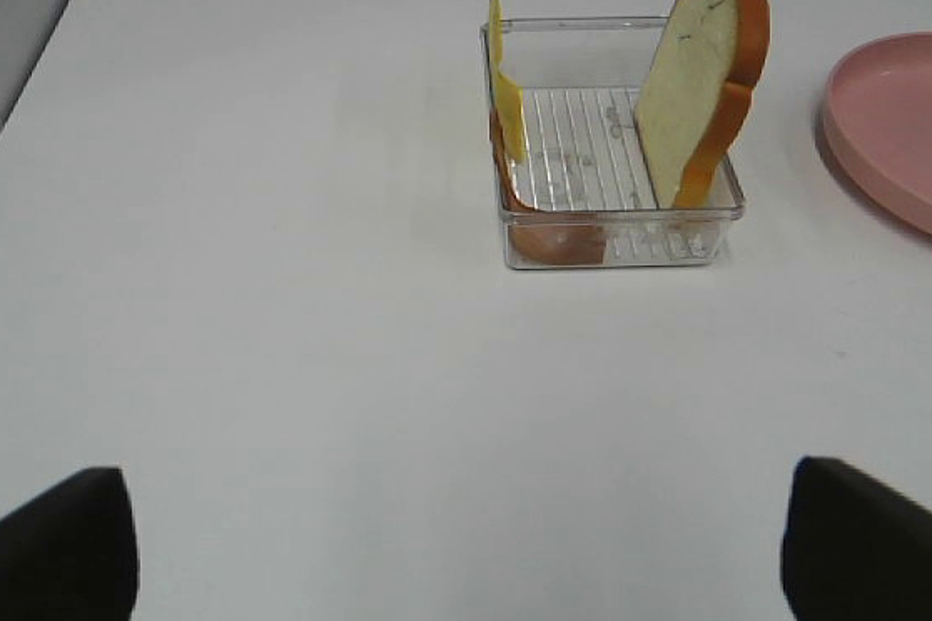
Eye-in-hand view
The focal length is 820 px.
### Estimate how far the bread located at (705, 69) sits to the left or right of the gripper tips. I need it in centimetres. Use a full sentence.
Compared with the fingertips, the bread located at (705, 69) sits off to the side by 13.9 cm to the right.

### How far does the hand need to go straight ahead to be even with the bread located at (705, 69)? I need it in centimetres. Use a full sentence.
Along the gripper's pointing direction, the bread located at (705, 69) lies ahead of the fingertips by 36.5 cm.

